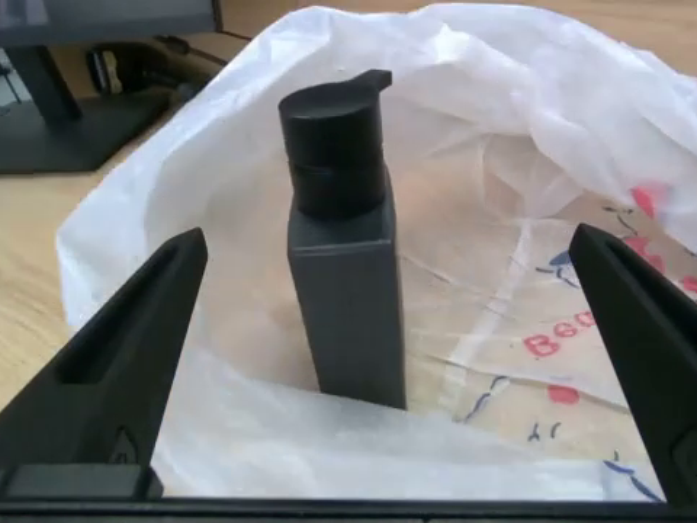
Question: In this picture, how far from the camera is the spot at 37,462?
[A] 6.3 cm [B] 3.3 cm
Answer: [A]

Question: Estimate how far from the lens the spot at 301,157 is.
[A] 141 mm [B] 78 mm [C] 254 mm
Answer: [A]

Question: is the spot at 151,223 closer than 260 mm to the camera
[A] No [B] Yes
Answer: [B]

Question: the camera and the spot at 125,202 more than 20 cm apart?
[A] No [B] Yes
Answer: [A]

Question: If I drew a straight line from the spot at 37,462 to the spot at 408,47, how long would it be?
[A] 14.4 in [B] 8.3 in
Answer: [B]

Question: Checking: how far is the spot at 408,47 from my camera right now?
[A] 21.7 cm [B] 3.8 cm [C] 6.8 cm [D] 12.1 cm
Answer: [A]

